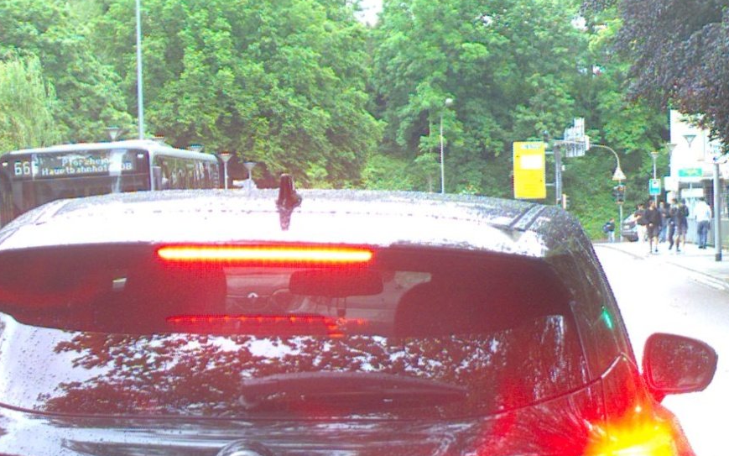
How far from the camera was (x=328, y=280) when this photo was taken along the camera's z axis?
18.0ft

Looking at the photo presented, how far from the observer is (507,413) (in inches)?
202

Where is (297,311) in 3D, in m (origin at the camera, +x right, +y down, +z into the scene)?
(-0.12, 0.15, 5.15)

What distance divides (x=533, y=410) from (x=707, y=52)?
51.2 metres

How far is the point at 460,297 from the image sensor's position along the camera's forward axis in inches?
208

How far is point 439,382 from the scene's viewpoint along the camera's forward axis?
531cm

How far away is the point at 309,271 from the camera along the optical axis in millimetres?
5354

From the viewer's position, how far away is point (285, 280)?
548 centimetres

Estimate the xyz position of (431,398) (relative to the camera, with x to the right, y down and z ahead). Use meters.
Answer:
(0.12, 0.31, 5.25)

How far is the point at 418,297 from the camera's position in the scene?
5259mm

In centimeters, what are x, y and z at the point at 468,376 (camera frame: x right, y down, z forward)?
(19, 27, 520)

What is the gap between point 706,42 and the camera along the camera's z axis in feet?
183

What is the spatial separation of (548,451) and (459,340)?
0.35 m

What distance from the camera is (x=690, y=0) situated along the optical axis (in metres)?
58.3
